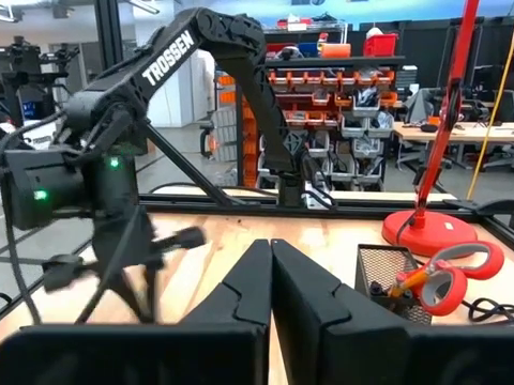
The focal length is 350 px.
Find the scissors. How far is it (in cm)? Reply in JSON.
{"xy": [436, 282], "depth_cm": 26.9}
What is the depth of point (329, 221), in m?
0.68
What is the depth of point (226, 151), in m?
2.72
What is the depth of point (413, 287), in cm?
28.3
